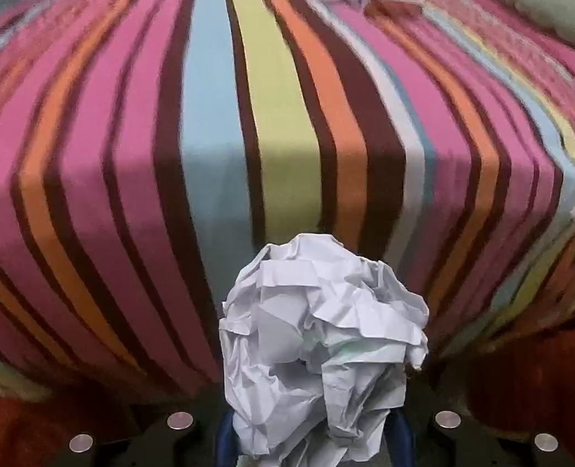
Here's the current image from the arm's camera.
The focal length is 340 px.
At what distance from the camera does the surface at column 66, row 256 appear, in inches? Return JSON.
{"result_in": 6.7}
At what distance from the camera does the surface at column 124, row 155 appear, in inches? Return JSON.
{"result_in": 6.1}
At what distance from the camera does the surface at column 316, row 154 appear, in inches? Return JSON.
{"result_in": 6.7}
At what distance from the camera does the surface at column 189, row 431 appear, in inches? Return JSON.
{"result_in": 2.7}
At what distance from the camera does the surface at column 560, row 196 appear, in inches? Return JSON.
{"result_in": 8.2}
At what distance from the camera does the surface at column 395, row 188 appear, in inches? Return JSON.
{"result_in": 7.3}
